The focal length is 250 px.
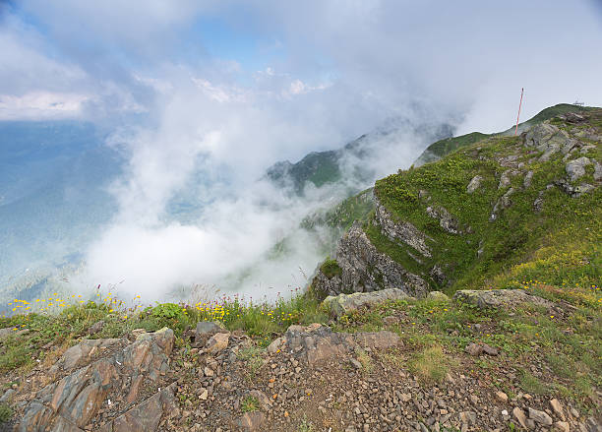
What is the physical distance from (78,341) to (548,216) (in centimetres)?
2673

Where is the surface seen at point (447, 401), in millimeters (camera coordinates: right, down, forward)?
(2822, 3572, 4887)

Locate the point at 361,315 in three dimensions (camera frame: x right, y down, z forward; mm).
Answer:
(2059, 3381, 8609)

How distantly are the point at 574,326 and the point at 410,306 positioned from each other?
436 centimetres

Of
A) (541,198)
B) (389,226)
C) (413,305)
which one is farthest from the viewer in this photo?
(389,226)

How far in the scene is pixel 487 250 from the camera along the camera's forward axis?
64.0 feet

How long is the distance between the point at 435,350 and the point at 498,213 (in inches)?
819

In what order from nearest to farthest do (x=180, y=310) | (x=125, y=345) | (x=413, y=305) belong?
1. (x=125, y=345)
2. (x=180, y=310)
3. (x=413, y=305)

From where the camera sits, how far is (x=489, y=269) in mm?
18109

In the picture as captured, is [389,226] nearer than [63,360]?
No

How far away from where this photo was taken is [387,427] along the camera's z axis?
4500mm

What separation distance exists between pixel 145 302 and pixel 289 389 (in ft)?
19.9

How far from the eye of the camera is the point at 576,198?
59.8 ft

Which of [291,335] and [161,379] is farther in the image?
[291,335]

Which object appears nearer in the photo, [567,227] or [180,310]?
[180,310]

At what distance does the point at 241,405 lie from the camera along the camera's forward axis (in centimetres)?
490

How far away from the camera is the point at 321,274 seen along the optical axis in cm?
3444

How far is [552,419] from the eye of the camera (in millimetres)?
4426

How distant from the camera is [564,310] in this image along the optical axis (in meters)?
8.22

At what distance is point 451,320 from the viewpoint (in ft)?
26.9

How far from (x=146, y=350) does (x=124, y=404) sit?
1.06 meters

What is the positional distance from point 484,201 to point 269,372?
82.6ft

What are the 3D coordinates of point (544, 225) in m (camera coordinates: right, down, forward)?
(17.41, 0.70, 18.09)
